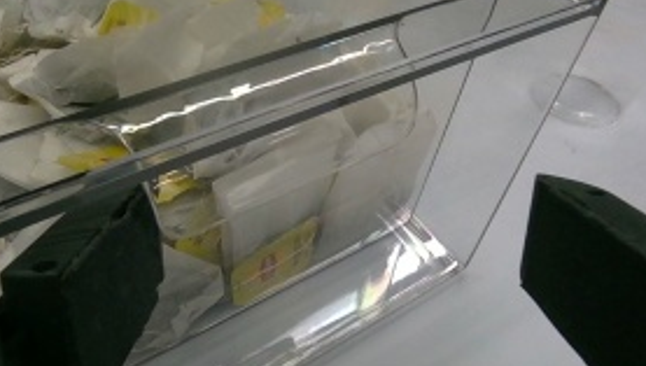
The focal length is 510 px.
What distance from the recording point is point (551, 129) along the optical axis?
0.267m

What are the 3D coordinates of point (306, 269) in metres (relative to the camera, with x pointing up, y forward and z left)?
(-0.030, 0.178, 0.006)

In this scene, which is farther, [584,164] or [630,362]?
[584,164]

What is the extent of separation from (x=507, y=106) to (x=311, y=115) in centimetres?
7.8

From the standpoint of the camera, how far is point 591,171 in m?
0.247

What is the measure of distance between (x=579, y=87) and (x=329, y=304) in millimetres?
173

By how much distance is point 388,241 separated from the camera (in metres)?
0.206

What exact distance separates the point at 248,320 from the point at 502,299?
0.095 meters

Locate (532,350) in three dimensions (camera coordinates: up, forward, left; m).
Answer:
(-0.059, 0.181, -0.073)

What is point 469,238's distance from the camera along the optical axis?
0.189 m

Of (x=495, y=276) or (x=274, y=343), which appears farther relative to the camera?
(x=495, y=276)

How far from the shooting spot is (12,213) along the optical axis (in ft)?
0.179

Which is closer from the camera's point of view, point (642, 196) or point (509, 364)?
point (509, 364)

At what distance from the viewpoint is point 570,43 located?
0.123 metres

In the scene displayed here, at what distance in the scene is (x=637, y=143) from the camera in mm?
266

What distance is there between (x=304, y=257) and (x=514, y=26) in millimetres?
97

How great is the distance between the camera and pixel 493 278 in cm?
20.0
